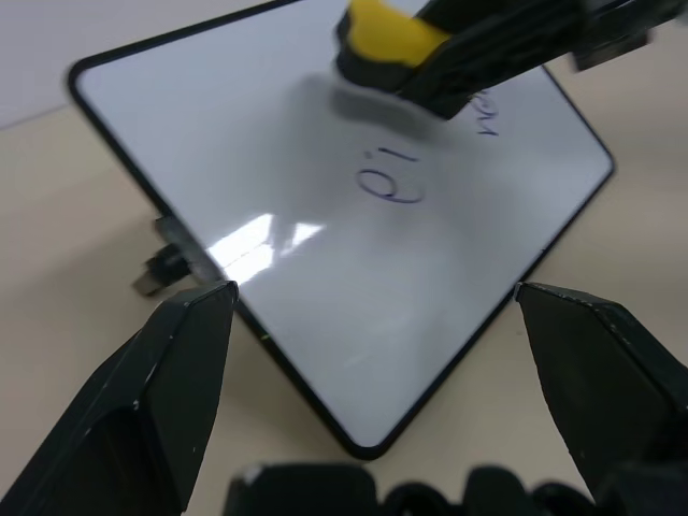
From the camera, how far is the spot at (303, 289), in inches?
From where the picture was taken, the spot at (303, 289) is about 6.9 inches away.
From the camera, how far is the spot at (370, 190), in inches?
From where the picture was taken, the spot at (370, 190) is about 8.1 inches away.
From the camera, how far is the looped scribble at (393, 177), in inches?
From where the picture was taken, the looped scribble at (393, 177) is about 8.4 inches away.
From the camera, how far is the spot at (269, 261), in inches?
From where the picture was taken, the spot at (269, 261) is about 6.8 inches away.
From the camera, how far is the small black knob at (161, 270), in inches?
From where the picture was taken, the small black knob at (161, 270) is about 6.0 inches away.
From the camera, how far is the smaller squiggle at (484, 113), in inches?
From where the picture was taken, the smaller squiggle at (484, 113) is about 10.2 inches away.
